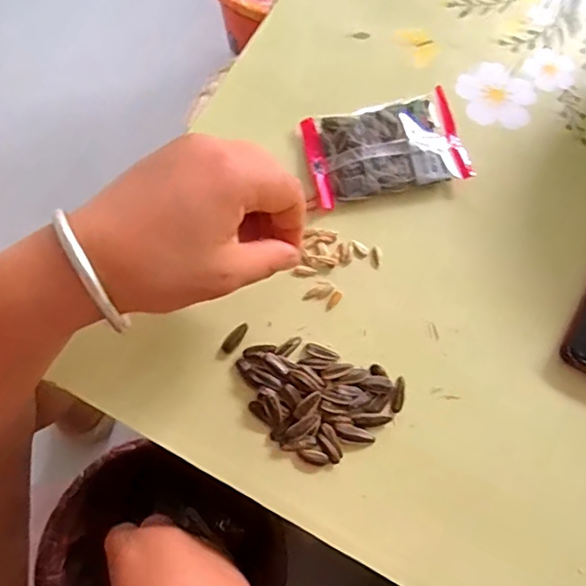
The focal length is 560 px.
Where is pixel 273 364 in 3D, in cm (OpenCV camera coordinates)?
(-1.2, 4.3, 33.3)

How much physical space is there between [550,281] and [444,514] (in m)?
0.161

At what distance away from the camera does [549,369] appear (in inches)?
13.66

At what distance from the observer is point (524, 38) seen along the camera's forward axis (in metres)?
0.420

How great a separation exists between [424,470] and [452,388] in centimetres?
5.2

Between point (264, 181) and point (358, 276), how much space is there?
0.122 meters

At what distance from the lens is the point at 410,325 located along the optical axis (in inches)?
13.86

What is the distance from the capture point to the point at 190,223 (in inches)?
9.41

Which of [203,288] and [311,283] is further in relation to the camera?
[311,283]

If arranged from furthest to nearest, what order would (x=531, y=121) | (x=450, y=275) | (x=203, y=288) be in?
(x=531, y=121) > (x=450, y=275) > (x=203, y=288)

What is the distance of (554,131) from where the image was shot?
398mm

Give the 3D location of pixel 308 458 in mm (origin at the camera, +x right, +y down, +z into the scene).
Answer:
(9, 96, 325)

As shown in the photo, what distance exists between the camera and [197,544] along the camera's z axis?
1.065 feet

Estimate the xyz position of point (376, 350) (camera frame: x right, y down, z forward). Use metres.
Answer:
(0.052, 0.036, 0.347)

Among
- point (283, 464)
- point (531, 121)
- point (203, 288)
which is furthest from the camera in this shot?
point (531, 121)

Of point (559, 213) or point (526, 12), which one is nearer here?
point (559, 213)

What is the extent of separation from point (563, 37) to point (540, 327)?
0.230 m

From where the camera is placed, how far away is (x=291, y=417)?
32.8cm

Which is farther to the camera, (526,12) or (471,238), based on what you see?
(526,12)

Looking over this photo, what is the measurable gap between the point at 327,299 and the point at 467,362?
95mm

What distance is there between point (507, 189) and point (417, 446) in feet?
0.606

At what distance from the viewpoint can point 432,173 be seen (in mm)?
372

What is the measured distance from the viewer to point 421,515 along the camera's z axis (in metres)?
0.331
